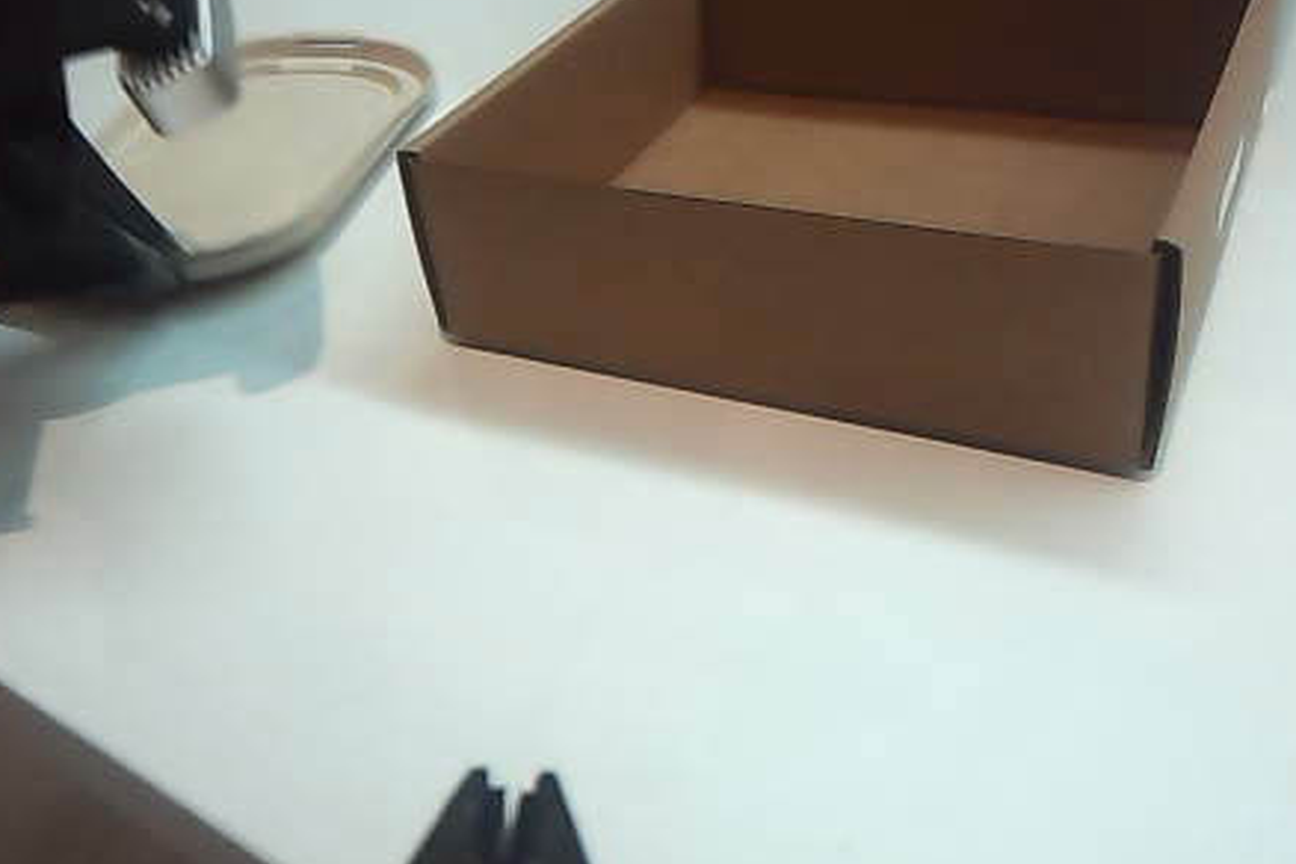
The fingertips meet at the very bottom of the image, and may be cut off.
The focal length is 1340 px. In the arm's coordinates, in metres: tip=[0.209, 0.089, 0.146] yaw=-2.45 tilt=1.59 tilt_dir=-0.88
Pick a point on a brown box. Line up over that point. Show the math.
Brown box: at (862, 279)
Spot straight below the gripper: below the image
Offset right in the image ≈ 0.048 m
Offset up in the image ≈ 0.213 m
Image right, in the arm's axes = (cos(yaw), sin(yaw)) = (cos(-2.45), sin(-2.45)) = (-0.770, -0.638)
Image up, in the arm's axes = (-sin(yaw), cos(yaw)) = (0.638, -0.770)
Move = offset right × image right + offset up × image up = 0.048 × (-0.770, -0.638) + 0.213 × (0.638, -0.770) = (0.099, -0.195) m
New position = tip + move = (0.209, 0.089) + (0.099, -0.195) = (0.308, -0.106) m
Length of the move = √(0.099² + (-0.195)²) = 0.219 m
Lined up before the move (within 0.02 m)? 0.219 ≥ 0.02, so no
